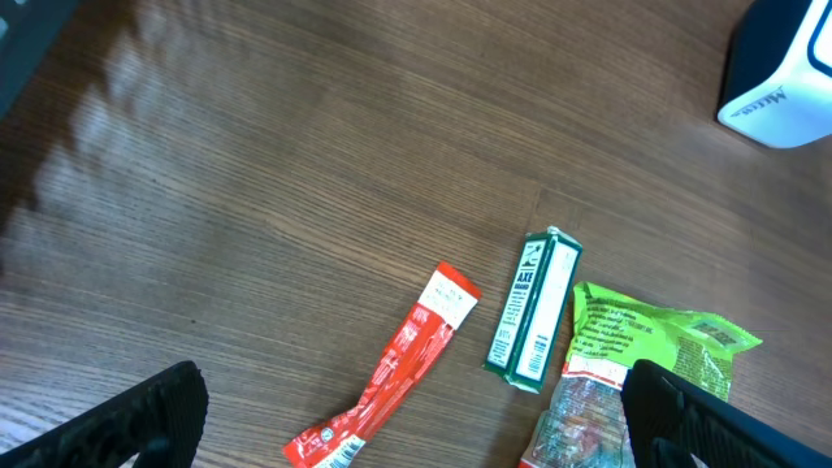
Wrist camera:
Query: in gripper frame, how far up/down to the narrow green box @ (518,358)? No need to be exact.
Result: Down 11 cm
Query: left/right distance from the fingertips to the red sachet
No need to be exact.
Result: Left 5 cm
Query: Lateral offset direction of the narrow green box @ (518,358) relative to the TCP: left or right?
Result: Right
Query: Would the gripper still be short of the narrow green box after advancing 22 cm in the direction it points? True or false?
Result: False
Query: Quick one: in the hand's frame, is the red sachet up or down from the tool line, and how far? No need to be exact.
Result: Down 14 cm
